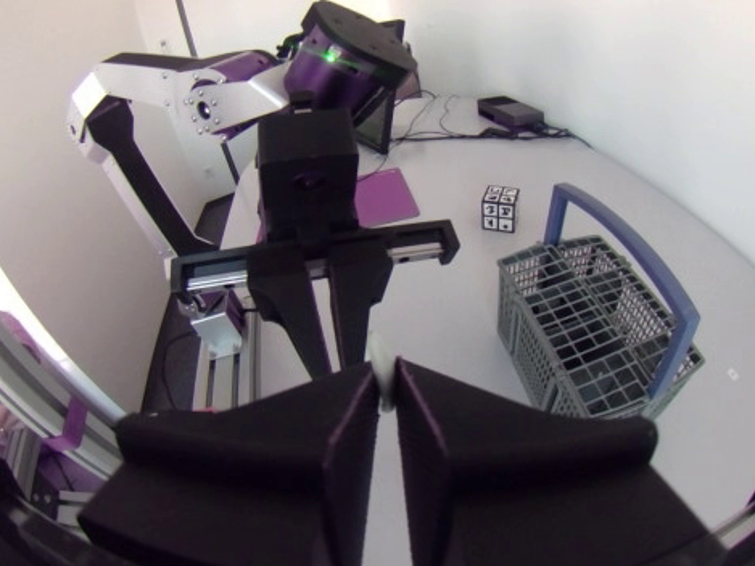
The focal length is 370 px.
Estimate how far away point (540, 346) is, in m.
0.340
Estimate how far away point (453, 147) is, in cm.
98.3
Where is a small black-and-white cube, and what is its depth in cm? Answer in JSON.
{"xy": [501, 209], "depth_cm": 61.7}
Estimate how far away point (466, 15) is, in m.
1.276
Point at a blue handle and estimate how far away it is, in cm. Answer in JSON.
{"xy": [673, 298], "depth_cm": 20.5}
